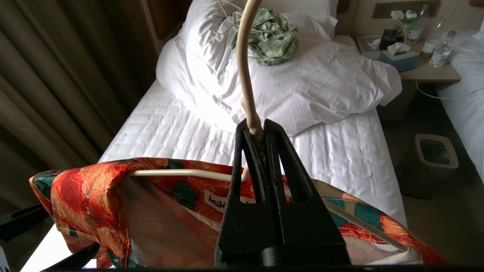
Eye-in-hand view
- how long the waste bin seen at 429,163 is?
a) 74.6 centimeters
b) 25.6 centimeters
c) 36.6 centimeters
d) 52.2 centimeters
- c
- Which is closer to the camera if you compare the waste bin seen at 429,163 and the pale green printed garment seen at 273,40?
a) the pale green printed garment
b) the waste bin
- a
